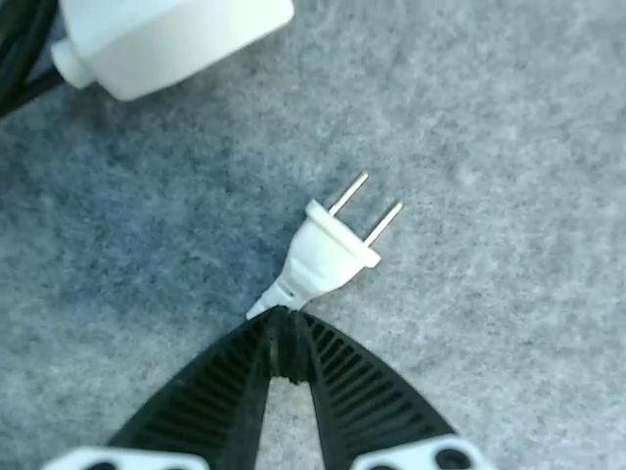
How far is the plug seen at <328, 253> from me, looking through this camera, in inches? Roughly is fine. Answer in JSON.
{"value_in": 5}
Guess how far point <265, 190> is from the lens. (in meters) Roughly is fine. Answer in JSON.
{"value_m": 0.13}
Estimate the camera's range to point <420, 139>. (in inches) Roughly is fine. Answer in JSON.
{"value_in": 5}
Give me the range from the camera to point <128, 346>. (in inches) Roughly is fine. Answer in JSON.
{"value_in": 5}
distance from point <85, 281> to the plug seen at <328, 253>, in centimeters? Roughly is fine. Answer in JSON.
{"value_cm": 7}
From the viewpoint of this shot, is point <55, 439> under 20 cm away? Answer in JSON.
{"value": true}
